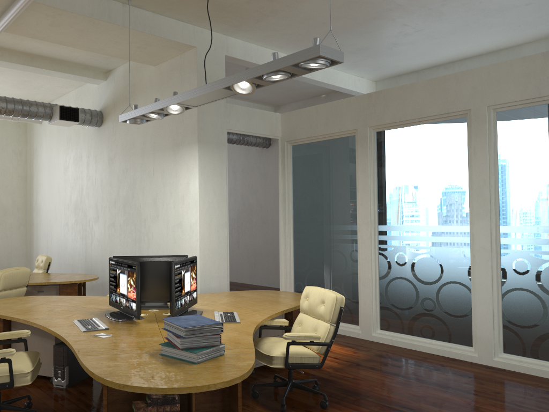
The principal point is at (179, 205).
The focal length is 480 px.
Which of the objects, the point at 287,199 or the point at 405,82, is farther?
the point at 405,82

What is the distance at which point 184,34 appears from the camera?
665 cm

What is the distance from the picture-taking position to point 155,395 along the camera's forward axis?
2.97 meters

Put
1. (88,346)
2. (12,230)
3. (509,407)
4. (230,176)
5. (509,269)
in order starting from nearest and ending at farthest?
(88,346), (509,407), (509,269), (12,230), (230,176)

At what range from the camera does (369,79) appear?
9466 millimetres

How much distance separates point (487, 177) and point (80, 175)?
23.0 feet

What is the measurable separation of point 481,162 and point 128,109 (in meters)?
5.29

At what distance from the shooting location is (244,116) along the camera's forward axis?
7318 mm

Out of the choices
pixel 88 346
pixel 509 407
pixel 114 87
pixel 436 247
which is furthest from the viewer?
pixel 114 87

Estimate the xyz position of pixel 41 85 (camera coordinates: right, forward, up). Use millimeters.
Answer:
(-2812, 9689, 2453)

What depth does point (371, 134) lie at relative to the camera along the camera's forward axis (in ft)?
21.6

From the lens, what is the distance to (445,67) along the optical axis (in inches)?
337

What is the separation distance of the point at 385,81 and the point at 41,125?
7.73 meters

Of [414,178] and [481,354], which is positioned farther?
[414,178]

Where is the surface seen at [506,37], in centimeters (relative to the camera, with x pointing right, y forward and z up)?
(503, 732, 259)

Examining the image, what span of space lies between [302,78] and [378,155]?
2439mm

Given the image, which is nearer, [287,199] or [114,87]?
[287,199]

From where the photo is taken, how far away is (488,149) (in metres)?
5.42

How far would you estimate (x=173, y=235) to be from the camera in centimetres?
718

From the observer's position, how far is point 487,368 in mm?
5288

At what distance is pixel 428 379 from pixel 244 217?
7.79 meters

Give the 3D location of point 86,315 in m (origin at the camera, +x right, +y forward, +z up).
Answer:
(-0.92, 4.71, -1.08)

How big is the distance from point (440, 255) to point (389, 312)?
41.5 inches
